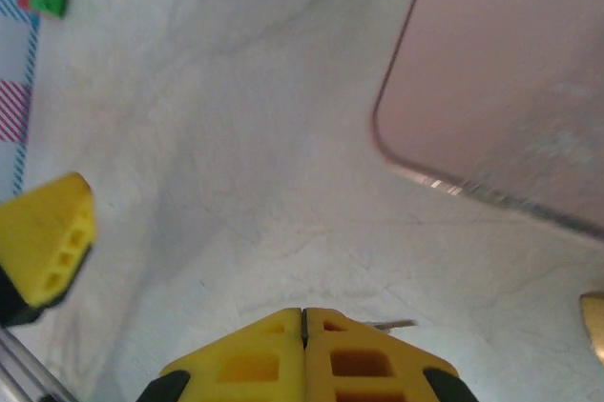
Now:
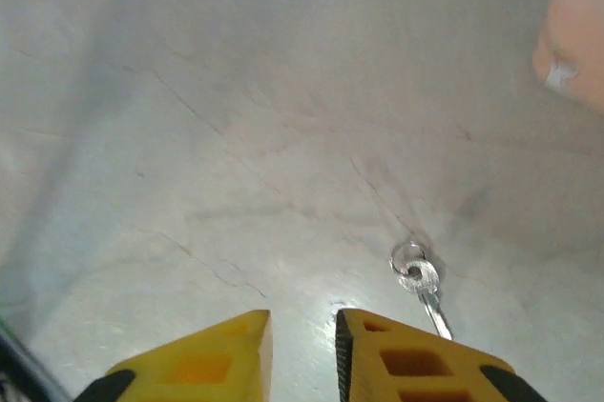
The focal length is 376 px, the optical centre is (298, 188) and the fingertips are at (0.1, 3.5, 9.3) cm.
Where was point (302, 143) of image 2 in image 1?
[312, 243]
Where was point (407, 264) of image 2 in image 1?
[399, 320]
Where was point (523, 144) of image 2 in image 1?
[455, 223]
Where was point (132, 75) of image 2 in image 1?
[188, 211]
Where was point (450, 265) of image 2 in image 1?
[430, 318]
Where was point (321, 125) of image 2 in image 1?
[322, 229]
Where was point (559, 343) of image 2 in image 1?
[520, 367]
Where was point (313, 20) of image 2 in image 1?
[305, 160]
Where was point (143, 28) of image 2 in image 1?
[194, 177]
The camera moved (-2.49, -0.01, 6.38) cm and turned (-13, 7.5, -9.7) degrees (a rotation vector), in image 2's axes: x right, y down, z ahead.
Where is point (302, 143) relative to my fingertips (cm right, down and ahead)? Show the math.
In image 1: (312, 243)
Lens distortion: small
Without the rotation = (312, 243) rotated by (13, -7.5, 9.7) degrees = (261, 155)
Parallax in x = 261 - 302 = -41 px
Pixels from centre = 261 - 298 = -37 px
Depth = (focal length × move right - pixels from centre × move ahead) / parallax = (376 × (-2.49) - (-37) × 6.38) / (-41) = (-936.24 - (-236.06)) / (-41) = -700.18 / (-41) = 17.1 cm
Right of the camera = (x - centre x) × depth / focal length = (302 - 298) × 17.1 / 376 = 0.2 cm
Down from the camera = (y - centre y) × depth / focal length = (143 - 188) × 17.1 / 376 = -2.0 cm
From the fingertips = (right, down, depth) - fingertips = (0.2, -2.0, 17.1) - (0.1, 3.5, 9.3) = (0.1, -5.5, 7.8) cm
Would closing now pinch that exact spot? no
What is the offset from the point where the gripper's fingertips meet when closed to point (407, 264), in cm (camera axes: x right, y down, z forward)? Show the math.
In image 1: (399, 320)
Lens distortion: small
Without the rotation = (399, 320) rotated by (13, -7.5, 9.7) degrees = (329, 238)
Parallax in x = 329 - 407 = -78 px
Pixels from centre = 329 - 298 = 31 px
Depth = (focal length × move right - pixels from centre × move ahead) / parallax = (376 × (-2.49) - 31 × 6.38) / (-78) = (-936.24 - 197.78) / (-78) = -1134.02 / (-78) = 14.5 cm
Right of the camera = (x - centre x) × depth / focal length = (407 - 298) × 14.5 / 376 = 4.2 cm
Down from the camera = (y - centre y) × depth / focal length = (264 - 188) × 14.5 / 376 = 2.9 cm
From the fingertips = (right, down, depth) - fingertips = (4.2, 2.9, 14.5) - (0.1, 3.5, 9.3) = (4.1, -0.6, 5.2) cm
Would closing now pinch that exact spot? no
